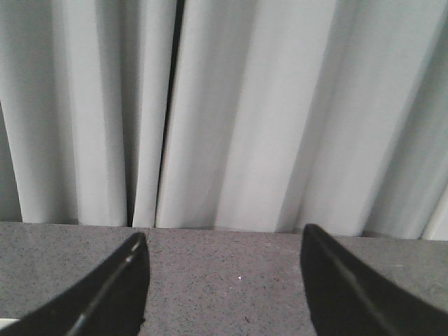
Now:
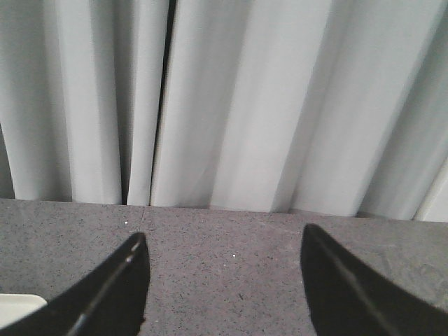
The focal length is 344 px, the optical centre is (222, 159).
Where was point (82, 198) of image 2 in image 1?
[88, 220]
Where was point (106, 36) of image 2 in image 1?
[112, 63]
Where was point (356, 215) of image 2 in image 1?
[362, 235]
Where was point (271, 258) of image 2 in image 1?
[277, 280]
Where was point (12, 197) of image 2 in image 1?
[20, 220]
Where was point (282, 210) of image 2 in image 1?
[287, 230]
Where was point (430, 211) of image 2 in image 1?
[437, 230]
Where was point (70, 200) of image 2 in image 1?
[76, 223]
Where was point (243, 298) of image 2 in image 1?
[250, 322]
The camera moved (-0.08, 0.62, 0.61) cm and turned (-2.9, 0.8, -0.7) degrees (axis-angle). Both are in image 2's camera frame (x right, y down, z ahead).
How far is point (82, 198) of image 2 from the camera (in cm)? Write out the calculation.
In image 1: (88, 220)
Lens distortion: small
With the camera's turn undone = (88, 220) rotated by (2.9, -0.8, 0.7) degrees = (83, 201)
Disparity in y = 201 - 198 = 3 px, too small to triangulate
Depth ~ 65.3 cm
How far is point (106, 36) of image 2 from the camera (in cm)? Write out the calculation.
In image 1: (112, 63)
Lens distortion: small
With the camera's turn undone = (112, 63) rotated by (2.9, -0.8, 0.7) degrees = (106, 42)
Disparity in y = 42 - 36 = 6 px, too small to triangulate
Depth ~ 48.7 cm
